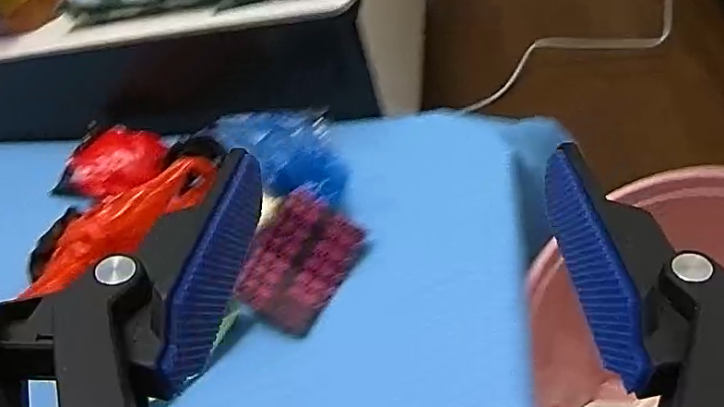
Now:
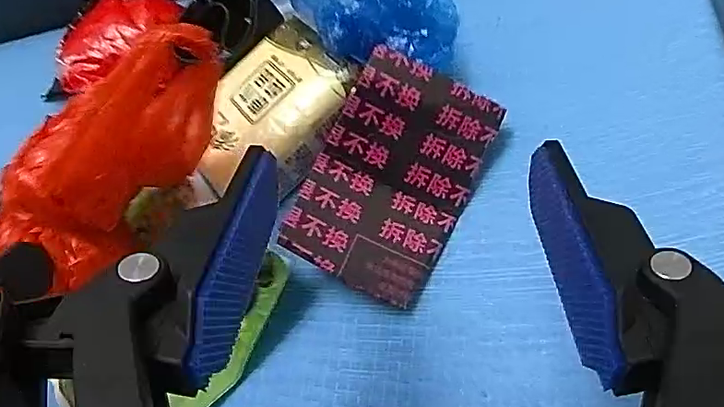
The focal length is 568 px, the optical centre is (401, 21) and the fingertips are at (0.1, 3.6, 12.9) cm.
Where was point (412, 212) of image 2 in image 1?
[309, 283]
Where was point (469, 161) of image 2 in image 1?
[344, 258]
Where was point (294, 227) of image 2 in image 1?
[240, 283]
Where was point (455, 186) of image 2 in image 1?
[335, 271]
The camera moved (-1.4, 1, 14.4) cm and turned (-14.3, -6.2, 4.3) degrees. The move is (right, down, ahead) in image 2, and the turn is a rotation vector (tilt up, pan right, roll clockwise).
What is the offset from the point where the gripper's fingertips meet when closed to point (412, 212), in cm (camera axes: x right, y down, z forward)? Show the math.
Match in image 1: (309, 283)
Lens distortion: too large to triangulate
Depth ≈ 17.8 cm
Right of the camera ≈ 0.4 cm
Down from the camera ≈ 6.2 cm
Offset = (right, down, depth) - fingertips = (0.4, 6.2, 17.8) - (0.1, 3.6, 12.9) = (0.3, 2.6, 4.9) cm
Would closing now pinch that exact spot? no
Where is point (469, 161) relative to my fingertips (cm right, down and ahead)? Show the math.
Match in image 1: (344, 258)
Lens distortion: too large to triangulate
Depth ≈ 18.5 cm
Right of the camera ≈ 2.3 cm
Down from the camera ≈ 4.7 cm
Offset = (right, down, depth) - fingertips = (2.3, 4.7, 18.5) - (0.1, 3.6, 12.9) = (2.2, 1.1, 5.6) cm
Would closing now pinch that exact spot? no
